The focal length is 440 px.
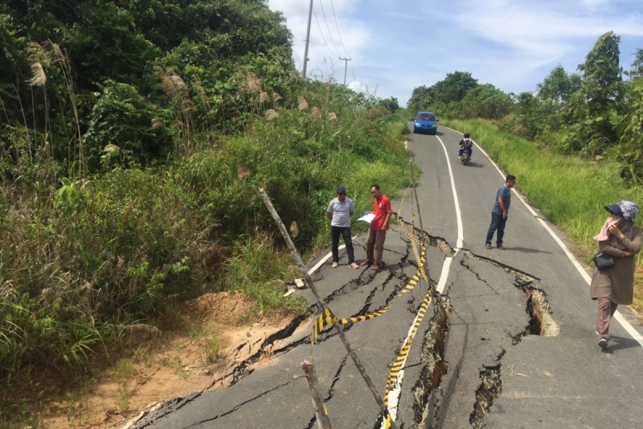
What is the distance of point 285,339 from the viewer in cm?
602

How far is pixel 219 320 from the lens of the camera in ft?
21.0

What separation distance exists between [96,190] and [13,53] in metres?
4.57

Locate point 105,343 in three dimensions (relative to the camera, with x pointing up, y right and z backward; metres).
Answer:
(-1.59, -2.66, -5.40)

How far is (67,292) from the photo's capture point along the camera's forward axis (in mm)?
5062

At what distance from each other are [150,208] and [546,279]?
7156 millimetres

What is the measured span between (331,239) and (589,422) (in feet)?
20.0

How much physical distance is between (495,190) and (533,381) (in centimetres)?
1333

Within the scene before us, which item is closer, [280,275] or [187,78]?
[280,275]

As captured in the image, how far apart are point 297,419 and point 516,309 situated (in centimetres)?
421

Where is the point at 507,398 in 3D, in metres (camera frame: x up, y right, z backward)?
(-1.93, 1.95, -4.61)

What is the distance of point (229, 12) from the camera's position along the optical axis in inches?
782

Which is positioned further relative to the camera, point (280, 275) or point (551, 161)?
point (551, 161)

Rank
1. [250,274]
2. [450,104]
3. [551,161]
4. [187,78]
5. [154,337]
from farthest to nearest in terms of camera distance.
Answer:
1. [450,104]
2. [551,161]
3. [187,78]
4. [250,274]
5. [154,337]

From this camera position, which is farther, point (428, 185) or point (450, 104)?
point (450, 104)

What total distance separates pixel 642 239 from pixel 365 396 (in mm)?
4239

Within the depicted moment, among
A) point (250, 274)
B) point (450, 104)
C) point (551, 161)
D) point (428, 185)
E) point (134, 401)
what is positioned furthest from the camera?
point (450, 104)

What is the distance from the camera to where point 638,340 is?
5.91 meters

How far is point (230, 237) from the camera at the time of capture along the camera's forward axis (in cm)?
866

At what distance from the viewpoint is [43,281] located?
197 inches

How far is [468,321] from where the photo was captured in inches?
249

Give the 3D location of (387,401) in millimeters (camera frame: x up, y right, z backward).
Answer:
(-1911, 672, -4484)

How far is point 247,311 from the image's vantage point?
260 inches
